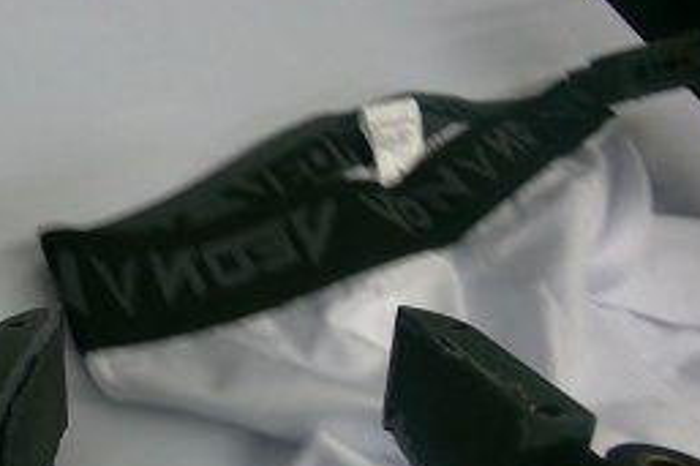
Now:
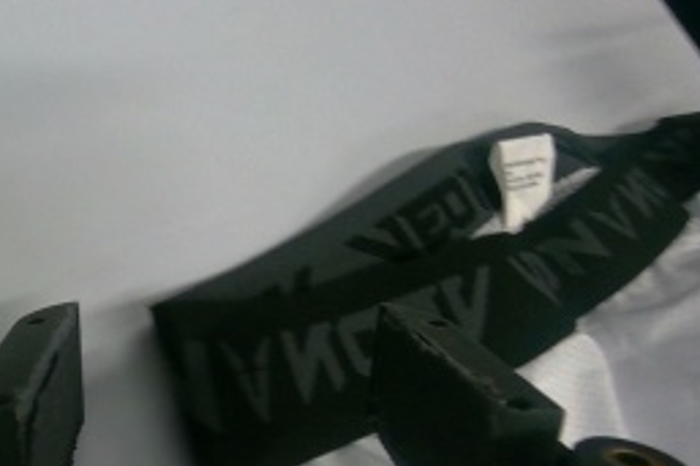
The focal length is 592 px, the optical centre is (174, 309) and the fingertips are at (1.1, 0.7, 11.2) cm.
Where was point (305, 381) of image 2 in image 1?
[169, 289]
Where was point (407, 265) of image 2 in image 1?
[266, 204]
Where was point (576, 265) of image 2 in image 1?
[446, 206]
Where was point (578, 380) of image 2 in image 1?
[432, 291]
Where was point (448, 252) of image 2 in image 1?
[308, 195]
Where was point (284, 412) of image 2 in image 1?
[147, 309]
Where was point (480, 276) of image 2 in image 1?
[325, 207]
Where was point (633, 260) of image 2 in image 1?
[490, 195]
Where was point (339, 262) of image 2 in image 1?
[211, 207]
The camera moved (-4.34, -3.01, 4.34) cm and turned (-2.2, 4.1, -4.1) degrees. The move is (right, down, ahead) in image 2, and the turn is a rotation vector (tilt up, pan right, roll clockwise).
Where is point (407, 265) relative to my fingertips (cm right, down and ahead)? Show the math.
In image 1: (266, 204)
Lens distortion: small
With the camera's turn undone = (266, 204) rotated by (2.2, -4.1, 4.1) degrees = (232, 187)
Disparity in x = 232 - 407 = -175 px
Pixels from centre = 232 - 174 = 58 px
Depth = (focal length * move right - pixels from centre * move ahead) / disparity = (592 * (-4.34) - 58 * 4.34) / (-175) = (-2569.28 - 251.72) / (-175) = -2821 / (-175) = 16.1 cm
Right of the camera = (x - centre x) * depth / focal length = (407 - 174) * 16.1 / 592 = 6.3 cm
Down from the camera = (y - centre y) * depth / focal length = (265 - 309) * 16.1 / 592 = -1.2 cm
Offset = (right, down, depth) - fingertips = (6.3, -1.2, 16.1) - (1.1, 0.7, 11.2) = (5.2, -1.9, 4.9) cm
Between the fingers? no
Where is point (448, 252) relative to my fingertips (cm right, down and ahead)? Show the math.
In image 1: (308, 195)
Lens distortion: small
With the camera's turn undone = (308, 195) rotated by (2.2, -4.1, 4.1) degrees = (274, 181)
Disparity in x = 274 - 448 = -174 px
Pixels from centre = 274 - 174 = 100 px
Depth = (focal length * move right - pixels from centre * move ahead) / disparity = (592 * (-4.34) - 100 * 4.34) / (-174) = (-2569.28 - 434) / (-174) = -3003.28 / (-174) = 17.3 cm
Right of the camera = (x - centre x) * depth / focal length = (448 - 174) * 17.3 / 592 = 8.0 cm
Down from the camera = (y - centre y) * depth / focal length = (252 - 309) * 17.3 / 592 = -1.7 cm
Offset = (right, down, depth) - fingertips = (8.0, -1.7, 17.3) - (1.1, 0.7, 11.2) = (6.9, -2.4, 6.1) cm
Between the fingers? no
